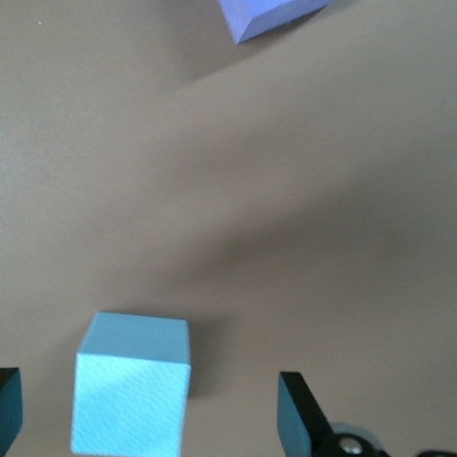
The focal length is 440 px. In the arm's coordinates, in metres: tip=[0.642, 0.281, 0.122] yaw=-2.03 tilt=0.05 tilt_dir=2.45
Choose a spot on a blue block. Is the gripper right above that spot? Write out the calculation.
Blue block: pixel (132, 359)
Where the gripper would land: (165, 281)
Error right in the picture ~ -0.016 m
Error up in the picture ~ -0.022 m
Picture right, in the arm's axes = (cos(yaw), sin(yaw)) = (cos(-2.03), sin(-2.03)) = (-0.443, -0.896)
Picture up, in the arm's axes = (-sin(yaw), cos(yaw)) = (0.896, -0.443)
Move = error right * picture right + error up * picture up = -0.016 * (-0.443, -0.896) + (-0.022) * (0.896, -0.443) = (-0.013, 0.024) m
Goal = tip + move = (0.642, 0.281) + (-0.013, 0.024) = (0.629, 0.305) m
Distance to move = sqrt((-0.013)**2 + 0.024**2) = 0.027 m
Lined up (within 0.02 m)? 0.027 >= 0.02, so no
